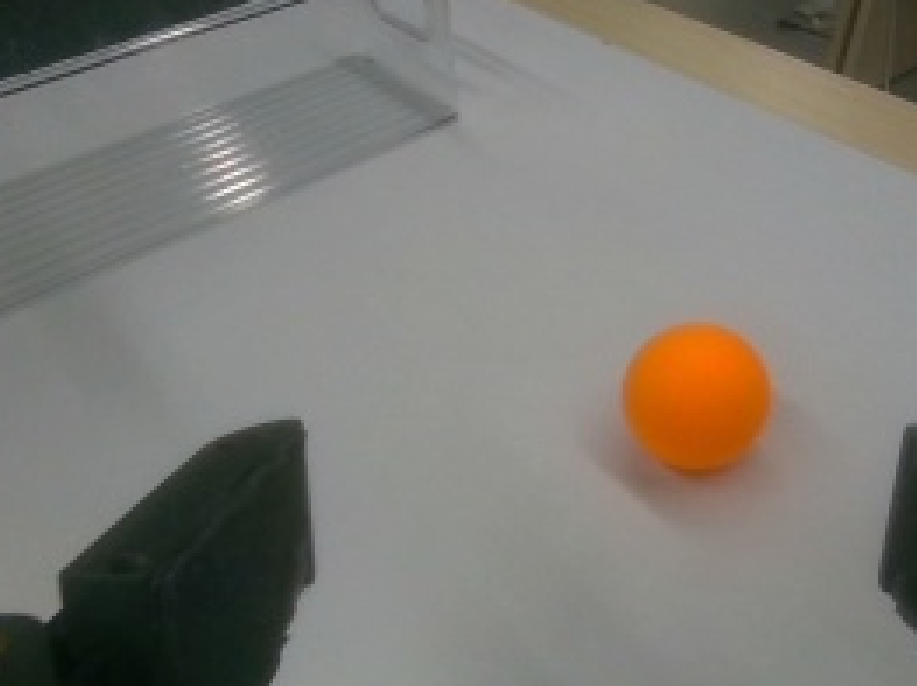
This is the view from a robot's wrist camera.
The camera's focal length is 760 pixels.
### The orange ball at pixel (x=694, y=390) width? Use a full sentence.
A gripper closing on the orange ball at pixel (x=694, y=390) needs an opening of about 4.0 centimetres.

